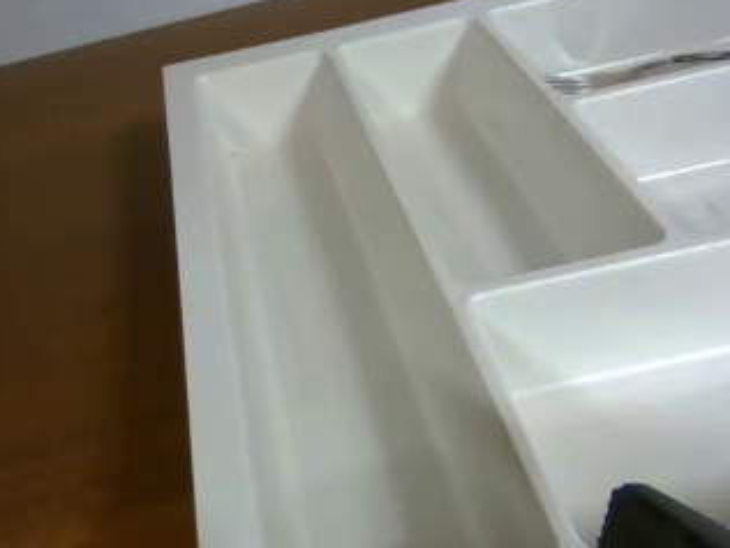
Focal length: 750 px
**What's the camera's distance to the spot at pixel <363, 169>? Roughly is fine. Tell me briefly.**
Approximately 38 cm.

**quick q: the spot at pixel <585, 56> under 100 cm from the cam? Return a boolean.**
True

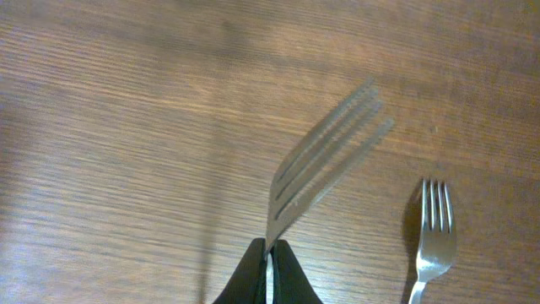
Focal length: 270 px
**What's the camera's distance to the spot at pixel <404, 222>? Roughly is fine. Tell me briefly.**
Approximately 19 cm.

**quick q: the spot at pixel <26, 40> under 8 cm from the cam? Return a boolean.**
False

